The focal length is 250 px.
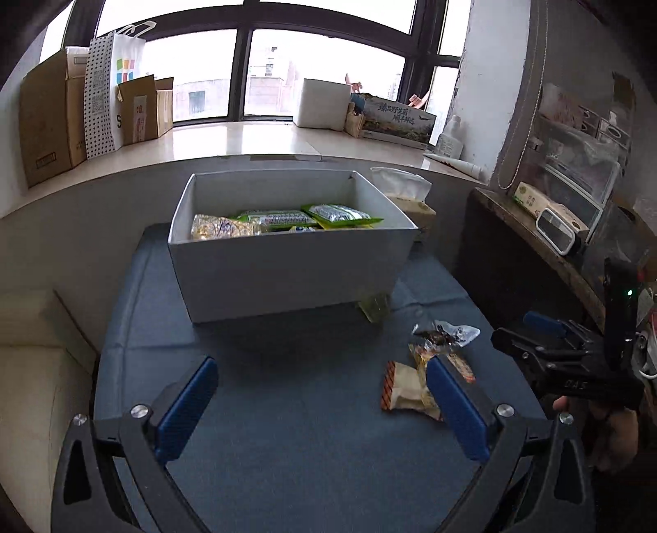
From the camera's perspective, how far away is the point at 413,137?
77.1 centimetres

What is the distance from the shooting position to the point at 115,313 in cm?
26.6

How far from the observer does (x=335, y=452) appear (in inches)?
8.01

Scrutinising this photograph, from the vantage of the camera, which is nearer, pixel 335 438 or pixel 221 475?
pixel 221 475

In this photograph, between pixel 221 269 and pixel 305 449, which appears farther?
pixel 221 269

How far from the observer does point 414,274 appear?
42.4 cm

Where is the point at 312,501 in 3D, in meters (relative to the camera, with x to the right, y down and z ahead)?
(-0.010, 0.195, 0.164)

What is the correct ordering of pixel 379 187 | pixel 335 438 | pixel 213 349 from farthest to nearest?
1. pixel 379 187
2. pixel 213 349
3. pixel 335 438

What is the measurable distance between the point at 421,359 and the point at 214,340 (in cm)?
24.4

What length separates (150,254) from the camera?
362mm

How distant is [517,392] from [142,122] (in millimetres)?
1058

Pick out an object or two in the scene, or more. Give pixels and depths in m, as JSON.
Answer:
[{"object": "sill", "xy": [230, 140], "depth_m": 0.504}, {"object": "white box", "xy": [288, 267], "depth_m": 0.270}]

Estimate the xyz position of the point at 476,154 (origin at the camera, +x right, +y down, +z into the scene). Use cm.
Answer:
(50.2, -42.8, 63.8)

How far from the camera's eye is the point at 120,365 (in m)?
0.215

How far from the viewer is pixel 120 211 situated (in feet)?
1.237

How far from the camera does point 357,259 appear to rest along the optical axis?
0.295 metres

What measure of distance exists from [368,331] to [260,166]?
357mm

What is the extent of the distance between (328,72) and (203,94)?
0.498 metres
